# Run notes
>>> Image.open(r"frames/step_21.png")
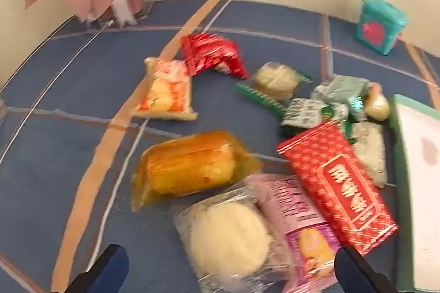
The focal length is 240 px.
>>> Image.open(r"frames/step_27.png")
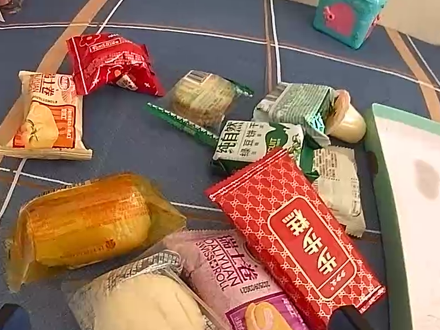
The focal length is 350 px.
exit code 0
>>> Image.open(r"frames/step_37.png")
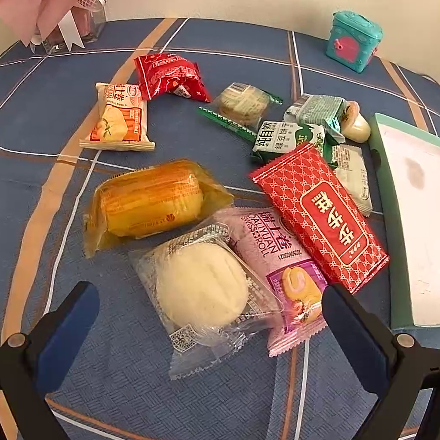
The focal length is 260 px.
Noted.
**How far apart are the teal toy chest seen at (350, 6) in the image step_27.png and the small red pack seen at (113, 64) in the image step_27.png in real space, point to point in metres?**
Close to 0.297 metres.

